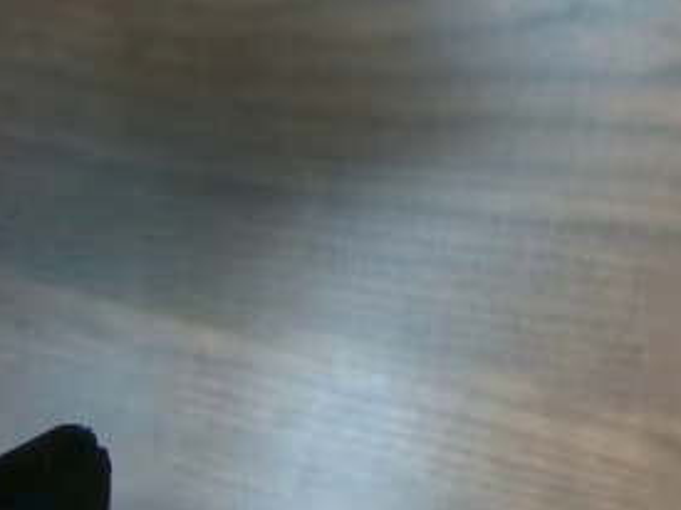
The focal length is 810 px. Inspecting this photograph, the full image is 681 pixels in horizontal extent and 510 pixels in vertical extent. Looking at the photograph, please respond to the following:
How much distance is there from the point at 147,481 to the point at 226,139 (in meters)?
0.117

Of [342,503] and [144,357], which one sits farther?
[342,503]

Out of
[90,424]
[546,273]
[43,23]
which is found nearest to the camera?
[43,23]

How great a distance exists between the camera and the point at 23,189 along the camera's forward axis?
0.761 feet

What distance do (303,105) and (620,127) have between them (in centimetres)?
8.9

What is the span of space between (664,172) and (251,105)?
0.120m

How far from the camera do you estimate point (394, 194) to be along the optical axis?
23.1 centimetres

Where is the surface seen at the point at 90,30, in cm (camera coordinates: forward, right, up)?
(21.3, -6.2, 5.7)

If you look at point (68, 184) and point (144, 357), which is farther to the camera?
point (144, 357)

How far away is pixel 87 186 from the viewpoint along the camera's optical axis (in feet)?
0.759

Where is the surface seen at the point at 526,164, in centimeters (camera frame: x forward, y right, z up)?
(22.6, 5.3, 2.6)

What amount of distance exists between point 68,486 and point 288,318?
0.502 ft

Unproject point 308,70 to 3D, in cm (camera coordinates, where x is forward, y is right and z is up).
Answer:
(21.5, -0.8, 4.9)

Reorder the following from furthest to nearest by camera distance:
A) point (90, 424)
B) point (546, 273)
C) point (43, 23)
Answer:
point (90, 424) → point (546, 273) → point (43, 23)

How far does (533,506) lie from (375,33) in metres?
0.173

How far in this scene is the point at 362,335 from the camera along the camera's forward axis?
25.1 cm

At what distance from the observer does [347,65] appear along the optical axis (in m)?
0.215

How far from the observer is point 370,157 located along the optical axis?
8.89 inches

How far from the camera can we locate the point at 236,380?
0.258 meters

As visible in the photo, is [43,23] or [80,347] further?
[80,347]

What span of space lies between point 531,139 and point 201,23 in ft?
0.306

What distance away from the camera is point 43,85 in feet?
0.719

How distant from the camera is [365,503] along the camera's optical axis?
280 mm
